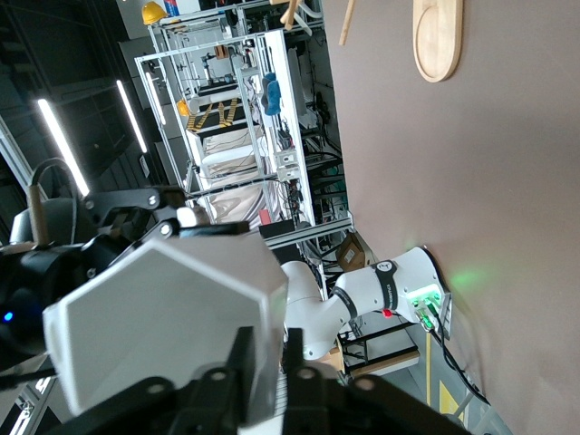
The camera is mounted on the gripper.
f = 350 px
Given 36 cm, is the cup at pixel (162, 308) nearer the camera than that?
Yep

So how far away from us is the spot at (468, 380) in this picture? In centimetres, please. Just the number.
89

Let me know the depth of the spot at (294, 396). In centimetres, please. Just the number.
10

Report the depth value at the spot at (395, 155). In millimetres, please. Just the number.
995

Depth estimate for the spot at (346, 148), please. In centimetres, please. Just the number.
149

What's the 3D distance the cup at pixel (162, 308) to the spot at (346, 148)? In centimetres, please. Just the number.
140

